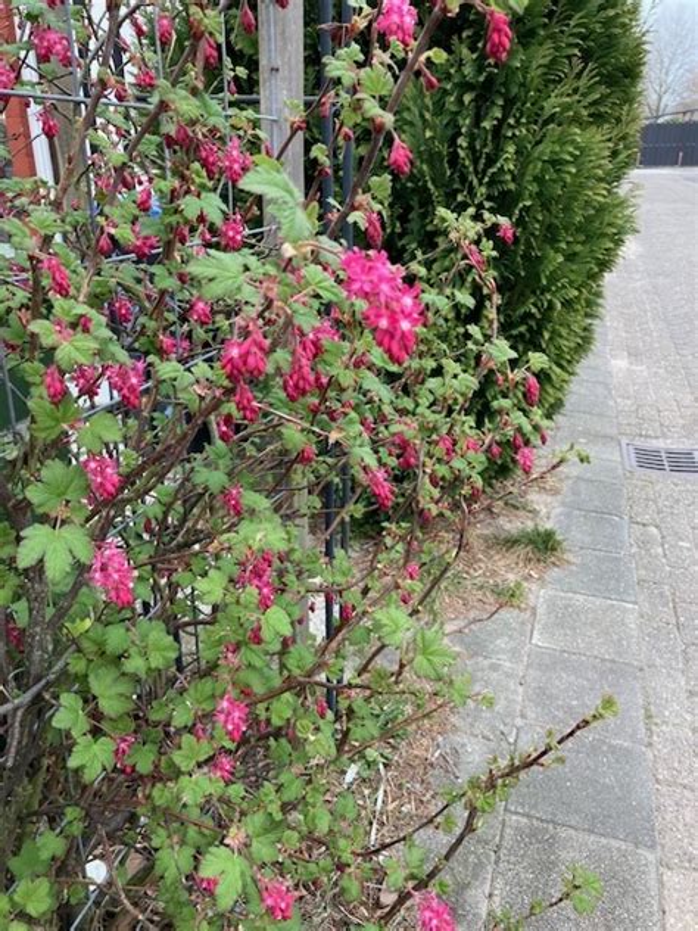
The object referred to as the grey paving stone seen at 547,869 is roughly 0.3 metres long.
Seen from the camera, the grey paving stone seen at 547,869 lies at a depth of 2.2 metres.
